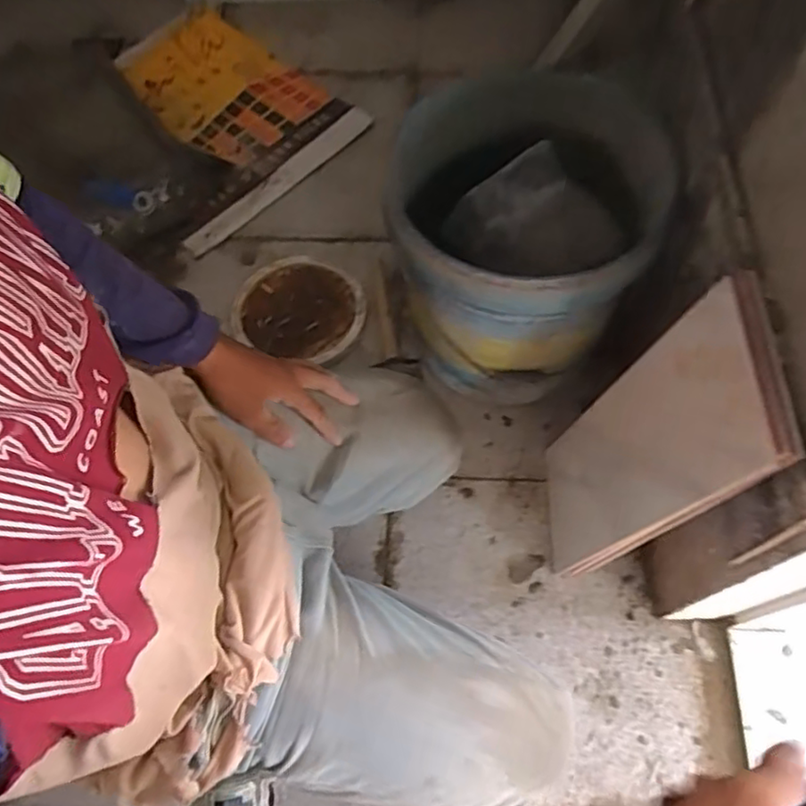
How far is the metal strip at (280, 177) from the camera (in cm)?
112.7
